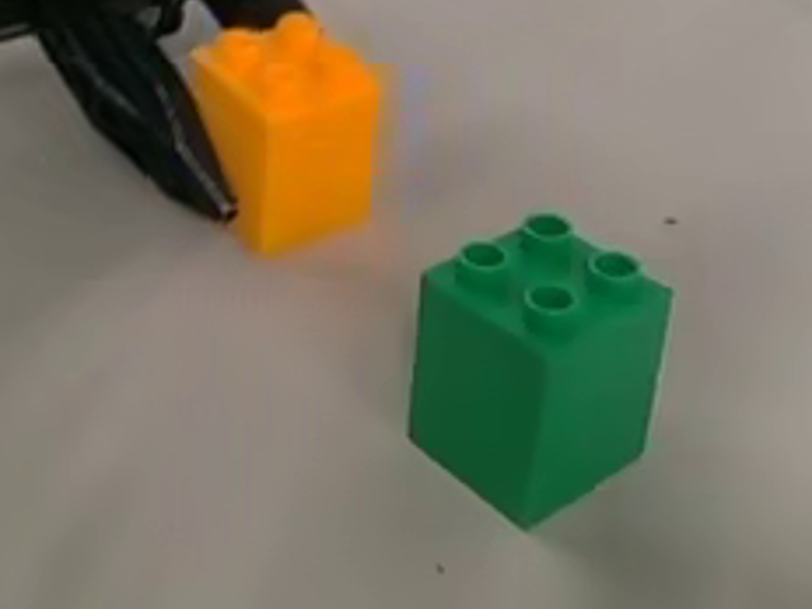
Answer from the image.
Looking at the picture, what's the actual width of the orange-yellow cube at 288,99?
The orange-yellow cube at 288,99 measures 38 mm across.
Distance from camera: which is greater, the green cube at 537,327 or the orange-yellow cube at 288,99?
Looking at the green cube at 537,327 and the orange-yellow cube at 288,99, the one further back is the orange-yellow cube.
